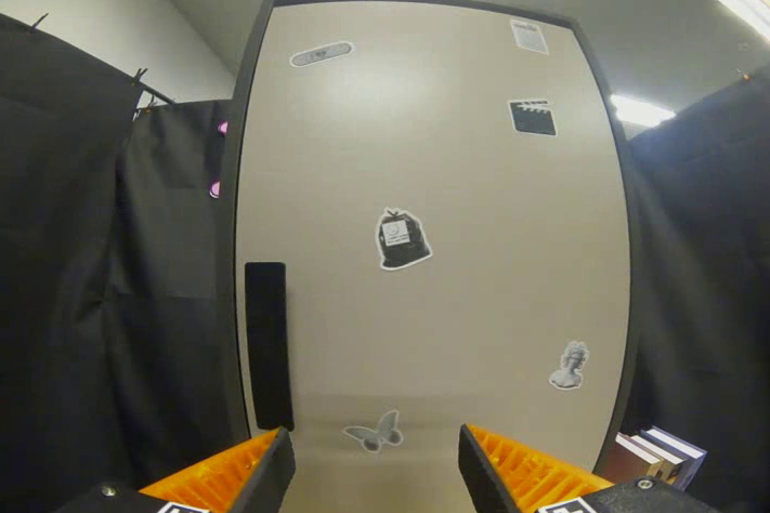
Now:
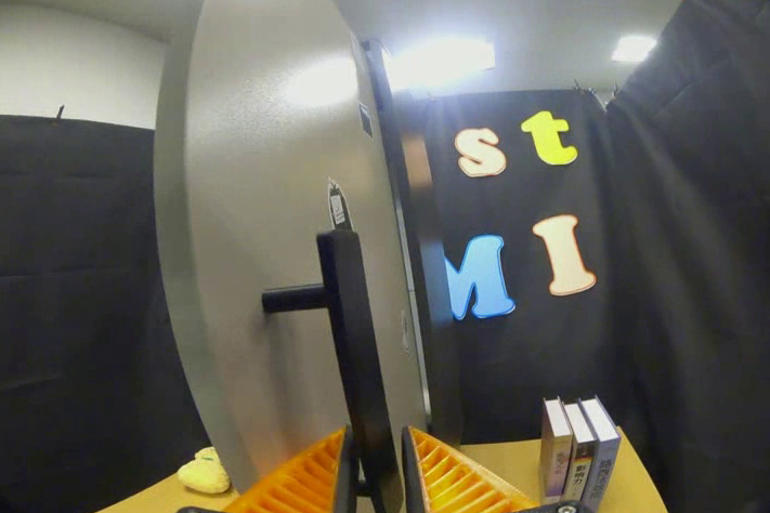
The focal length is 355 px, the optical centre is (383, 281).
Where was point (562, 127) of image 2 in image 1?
hidden
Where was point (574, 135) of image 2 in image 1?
hidden
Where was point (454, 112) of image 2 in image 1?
hidden
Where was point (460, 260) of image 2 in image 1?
hidden
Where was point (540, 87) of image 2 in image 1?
hidden
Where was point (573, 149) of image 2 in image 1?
hidden
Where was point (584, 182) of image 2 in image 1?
hidden
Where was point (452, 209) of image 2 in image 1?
hidden
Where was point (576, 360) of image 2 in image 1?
hidden
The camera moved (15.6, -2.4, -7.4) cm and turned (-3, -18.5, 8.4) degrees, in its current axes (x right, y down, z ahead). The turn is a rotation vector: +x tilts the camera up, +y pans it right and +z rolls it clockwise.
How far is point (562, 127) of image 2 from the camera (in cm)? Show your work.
Match in image 1: hidden, so can't triangulate
Depth ≈ 108.8 cm
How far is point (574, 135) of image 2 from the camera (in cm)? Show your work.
Match in image 1: hidden, so can't triangulate
Depth ≈ 107.9 cm
